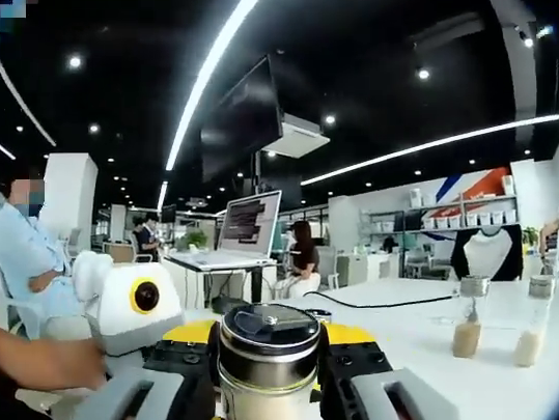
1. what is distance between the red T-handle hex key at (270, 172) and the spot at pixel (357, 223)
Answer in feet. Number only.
not in this picture
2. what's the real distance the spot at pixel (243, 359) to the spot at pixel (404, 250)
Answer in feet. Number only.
12.8
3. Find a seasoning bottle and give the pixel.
(269, 381)
